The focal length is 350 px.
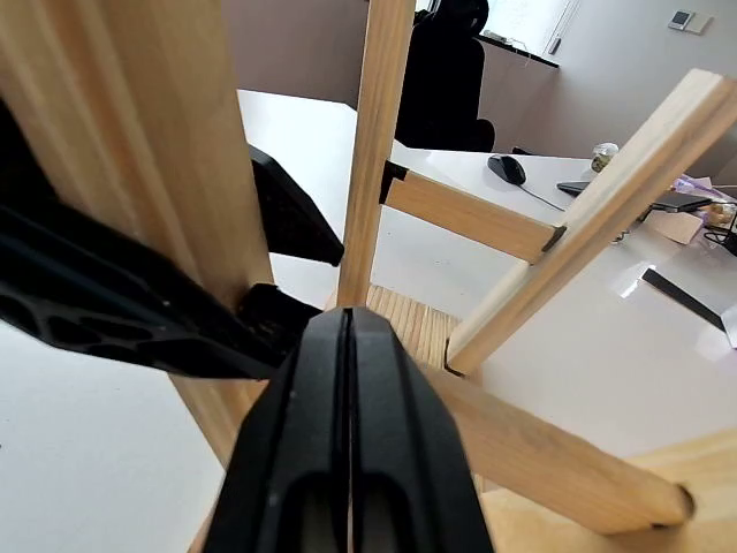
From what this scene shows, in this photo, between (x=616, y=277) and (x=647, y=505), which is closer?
(x=647, y=505)

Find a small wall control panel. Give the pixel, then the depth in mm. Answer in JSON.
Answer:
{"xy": [684, 20], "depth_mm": 1671}

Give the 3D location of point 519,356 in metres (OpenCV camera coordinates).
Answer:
(0.156, 0.058, 0.336)

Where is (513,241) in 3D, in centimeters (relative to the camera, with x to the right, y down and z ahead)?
(9.4, -3.3, 21.2)

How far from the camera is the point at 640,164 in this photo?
171 mm

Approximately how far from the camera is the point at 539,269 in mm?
214

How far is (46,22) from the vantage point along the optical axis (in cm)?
5.3

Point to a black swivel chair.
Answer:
(447,70)

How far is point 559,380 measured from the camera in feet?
1.068

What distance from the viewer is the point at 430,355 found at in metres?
0.299

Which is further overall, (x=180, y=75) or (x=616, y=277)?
(x=616, y=277)

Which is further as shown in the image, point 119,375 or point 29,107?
point 119,375

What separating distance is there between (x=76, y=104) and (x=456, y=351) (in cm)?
27.3

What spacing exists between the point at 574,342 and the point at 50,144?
433 millimetres

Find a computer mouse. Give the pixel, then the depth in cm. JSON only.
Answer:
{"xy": [509, 167], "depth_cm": 76.5}

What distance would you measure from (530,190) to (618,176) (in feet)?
2.068

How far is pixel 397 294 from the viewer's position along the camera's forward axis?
35.3 cm

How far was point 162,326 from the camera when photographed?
77 millimetres

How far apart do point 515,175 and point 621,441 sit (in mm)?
612

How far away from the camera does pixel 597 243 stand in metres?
0.193
